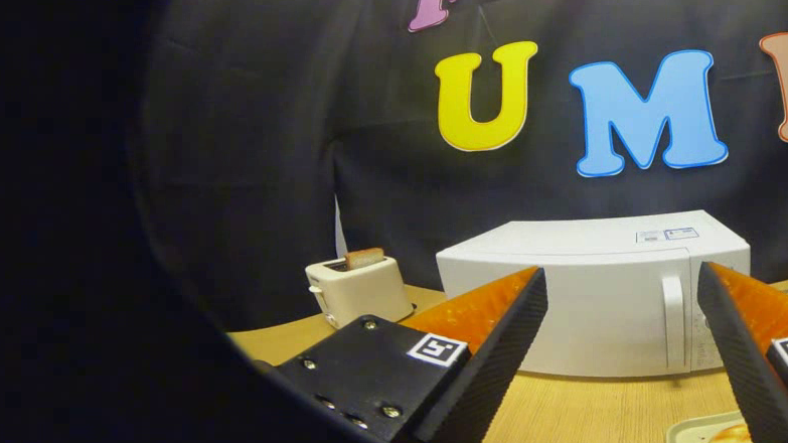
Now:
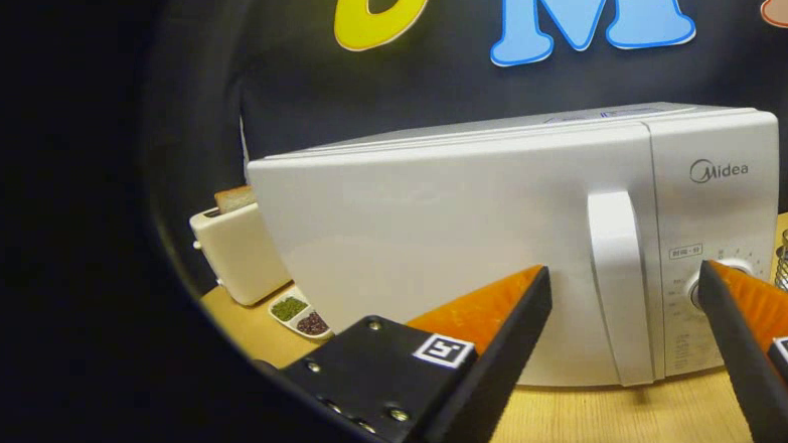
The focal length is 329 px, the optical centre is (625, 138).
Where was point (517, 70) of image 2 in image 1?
[597, 180]
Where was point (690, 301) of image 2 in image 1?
[704, 320]
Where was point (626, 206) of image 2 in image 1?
[676, 287]
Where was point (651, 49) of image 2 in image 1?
[696, 168]
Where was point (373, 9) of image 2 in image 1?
[476, 117]
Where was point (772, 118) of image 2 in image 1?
[744, 249]
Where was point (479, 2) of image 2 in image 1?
[566, 123]
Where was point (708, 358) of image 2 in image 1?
[715, 360]
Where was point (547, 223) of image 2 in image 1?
[642, 293]
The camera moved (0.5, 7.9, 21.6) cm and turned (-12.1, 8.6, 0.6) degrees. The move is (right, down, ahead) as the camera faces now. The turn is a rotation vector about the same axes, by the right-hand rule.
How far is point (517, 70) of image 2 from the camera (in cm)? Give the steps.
Match in image 1: (597, 180)
Lens distortion: too large to triangulate
Depth by eye: about 50.5 cm
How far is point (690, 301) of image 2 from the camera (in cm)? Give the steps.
Match in image 1: (704, 320)
Lens distortion: too large to triangulate
Depth by eye: about 17.0 cm
